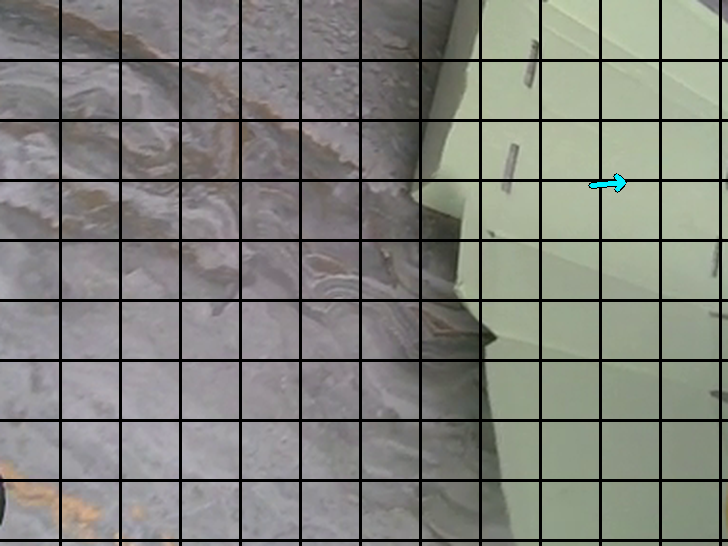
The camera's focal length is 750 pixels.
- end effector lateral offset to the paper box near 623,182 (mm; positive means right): 122
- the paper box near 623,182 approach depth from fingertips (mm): 241
